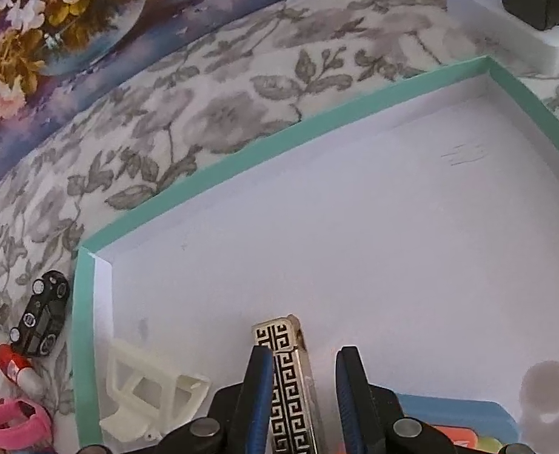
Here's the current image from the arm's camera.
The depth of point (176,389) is 0.157 m.
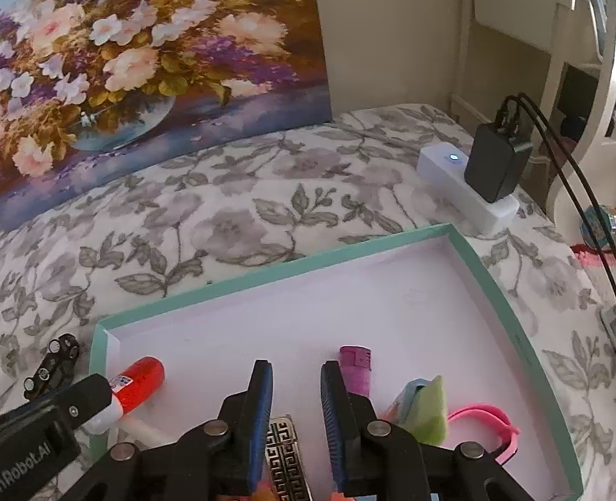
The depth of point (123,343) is 0.209 m.
